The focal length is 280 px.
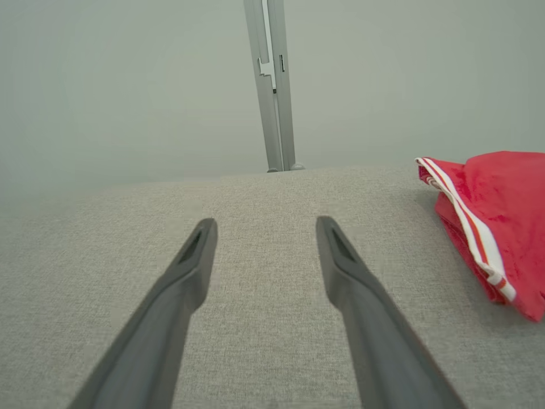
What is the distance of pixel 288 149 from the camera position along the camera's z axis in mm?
729

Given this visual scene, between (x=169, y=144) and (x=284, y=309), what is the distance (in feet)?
2.104

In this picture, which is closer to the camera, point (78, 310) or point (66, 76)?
point (78, 310)

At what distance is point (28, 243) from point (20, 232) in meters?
0.049

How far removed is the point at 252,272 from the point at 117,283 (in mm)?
129

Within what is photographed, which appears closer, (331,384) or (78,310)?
(331,384)

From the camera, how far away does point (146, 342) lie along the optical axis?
6.2 cm

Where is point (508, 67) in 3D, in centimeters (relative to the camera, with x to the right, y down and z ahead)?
(49.6, -28.6, 59.0)

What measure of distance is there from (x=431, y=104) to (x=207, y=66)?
51.5 cm

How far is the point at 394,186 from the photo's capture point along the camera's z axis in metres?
0.357

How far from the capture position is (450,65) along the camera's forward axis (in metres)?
0.598

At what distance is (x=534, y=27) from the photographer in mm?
547

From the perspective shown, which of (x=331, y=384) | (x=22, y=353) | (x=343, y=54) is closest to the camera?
(x=331, y=384)

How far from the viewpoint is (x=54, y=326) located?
0.221 meters

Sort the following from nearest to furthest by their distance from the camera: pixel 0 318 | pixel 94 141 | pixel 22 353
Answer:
pixel 22 353 < pixel 0 318 < pixel 94 141

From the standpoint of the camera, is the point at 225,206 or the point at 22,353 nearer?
the point at 22,353

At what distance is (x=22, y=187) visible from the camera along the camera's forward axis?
84.8 cm

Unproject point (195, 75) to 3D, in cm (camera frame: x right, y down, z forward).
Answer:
(-18.1, -30.3, 64.0)

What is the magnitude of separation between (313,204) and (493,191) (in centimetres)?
16.5

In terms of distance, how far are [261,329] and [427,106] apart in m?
0.651

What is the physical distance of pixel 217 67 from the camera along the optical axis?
630mm

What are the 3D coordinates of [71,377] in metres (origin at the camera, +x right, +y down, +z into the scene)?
(-0.144, 0.124, 0.186)

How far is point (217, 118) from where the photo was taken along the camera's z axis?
0.691m
